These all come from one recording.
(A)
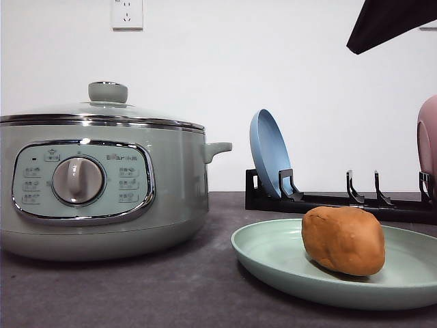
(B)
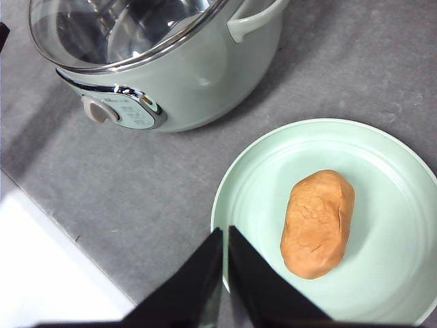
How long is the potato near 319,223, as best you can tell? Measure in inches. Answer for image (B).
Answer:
3.5 in
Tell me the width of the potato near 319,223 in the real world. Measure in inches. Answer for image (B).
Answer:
2.0 in
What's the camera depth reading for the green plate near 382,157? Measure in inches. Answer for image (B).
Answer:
11.2 in
